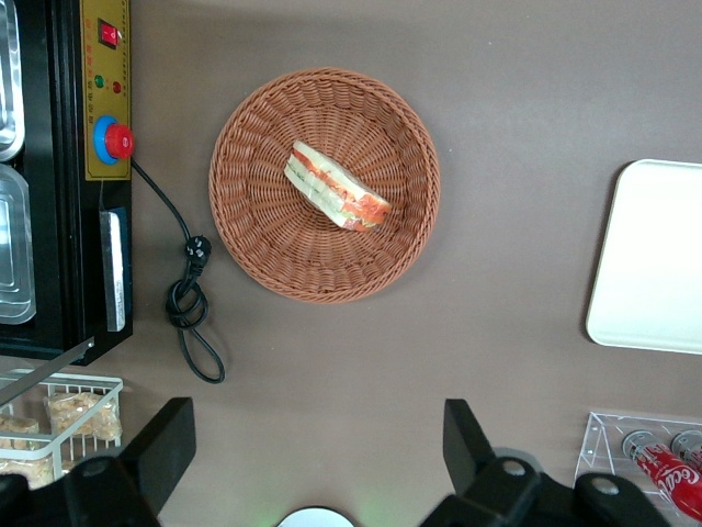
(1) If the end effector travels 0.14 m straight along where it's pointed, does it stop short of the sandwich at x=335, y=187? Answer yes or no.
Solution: Yes
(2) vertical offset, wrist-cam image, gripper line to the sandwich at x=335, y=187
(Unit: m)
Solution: Up: 0.090 m
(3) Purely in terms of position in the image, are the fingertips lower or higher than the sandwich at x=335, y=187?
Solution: Lower
